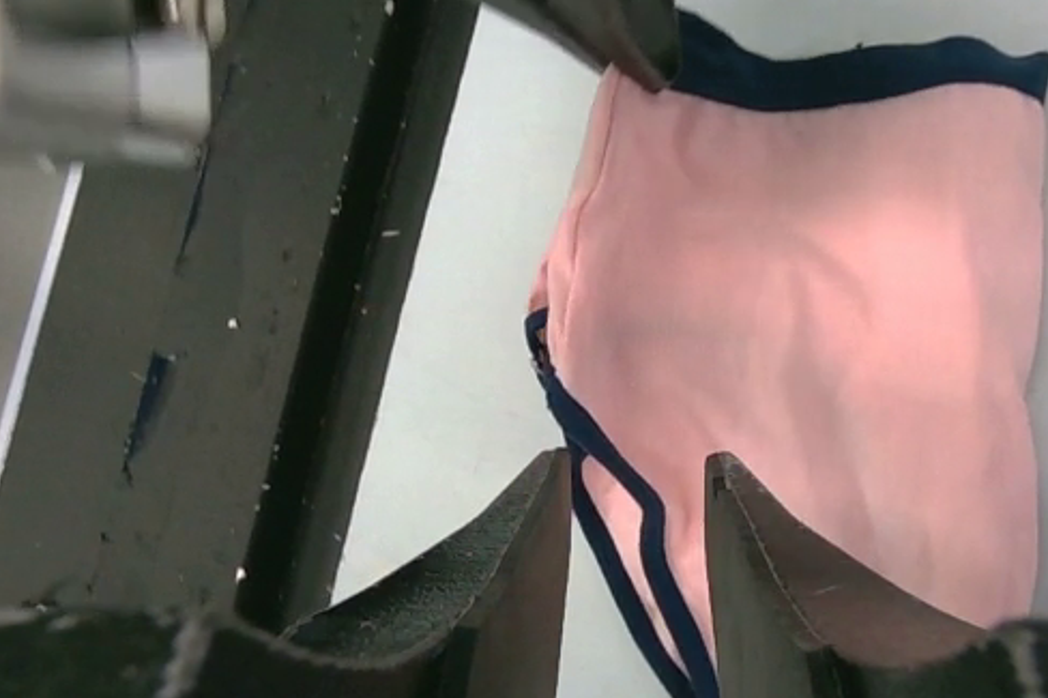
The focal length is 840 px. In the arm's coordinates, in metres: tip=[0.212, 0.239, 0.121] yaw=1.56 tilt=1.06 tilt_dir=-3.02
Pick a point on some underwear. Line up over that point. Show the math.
Underwear: at (847, 331)
Going straight down, the gripper lands at: (723, 487)
Error right in the picture ≈ 0.038 m
Error up in the picture ≈ 0.043 m
Picture right, in the arm's axes = (cos(yaw), sin(yaw)) = (cos(1.56), sin(1.56)) = (0.011, 1.000)
Picture up, in the arm's axes = (-sin(yaw), cos(yaw)) = (-1.000, 0.011)
Move = error right * picture right + error up * picture up = 0.038 * (0.011, 1.000) + 0.043 * (-1.000, 0.011) = (-0.043, 0.038) m
New position = tip + move = (0.212, 0.239) + (-0.043, 0.038) = (0.169, 0.277) m
Distance to move = sqrt((-0.043)^2 + 0.038^2) = 0.057 m
Lined up before moving (within 0.02 m)? 0.057 >= 0.02, so no
